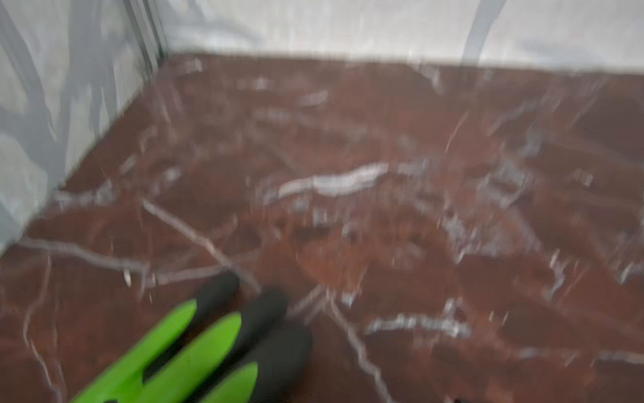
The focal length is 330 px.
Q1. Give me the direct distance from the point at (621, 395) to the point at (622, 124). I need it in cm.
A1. ~22.7 cm

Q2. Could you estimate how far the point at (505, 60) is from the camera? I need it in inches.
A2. ~16.1 in

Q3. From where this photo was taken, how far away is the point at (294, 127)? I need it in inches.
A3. ~11.8 in

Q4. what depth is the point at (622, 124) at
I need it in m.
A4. ~0.306 m

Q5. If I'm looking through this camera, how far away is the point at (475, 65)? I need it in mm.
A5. ~370 mm

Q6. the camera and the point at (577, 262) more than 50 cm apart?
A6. No

